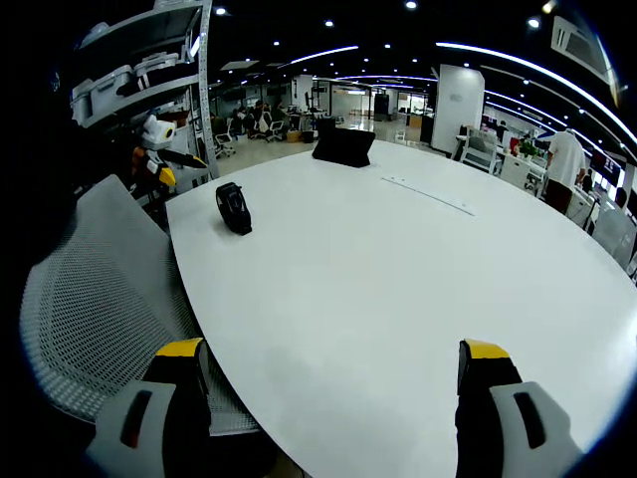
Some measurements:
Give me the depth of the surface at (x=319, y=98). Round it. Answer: 495 centimeters
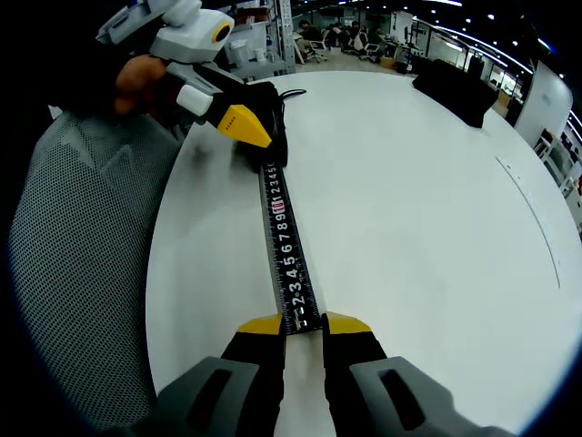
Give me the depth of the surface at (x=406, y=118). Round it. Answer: 26 centimeters
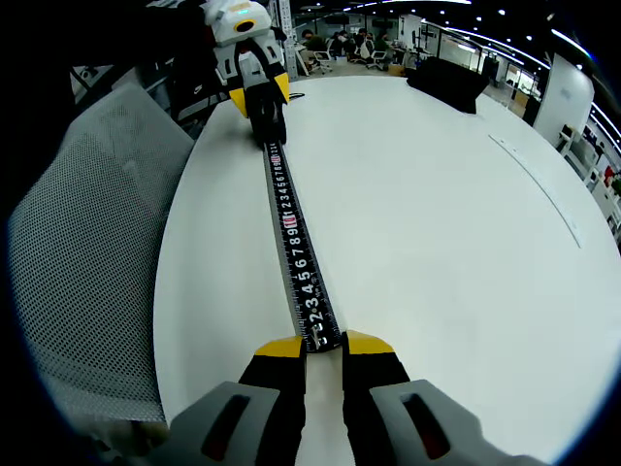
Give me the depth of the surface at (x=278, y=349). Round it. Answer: 9 centimeters
